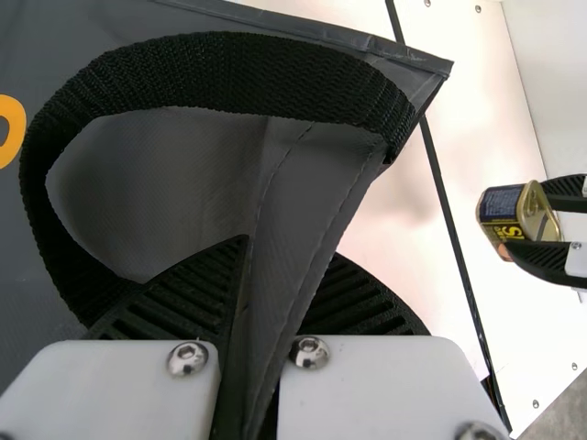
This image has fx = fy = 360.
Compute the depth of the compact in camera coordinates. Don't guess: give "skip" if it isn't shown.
skip

At what distance from the camera does the spot at (521, 371) appear?
55.6 cm.

Which object, the spot at (492, 390) or the round orange letter, has more distance to the camera? Don't guess: give "skip" if it isn't shown.
The spot at (492, 390).

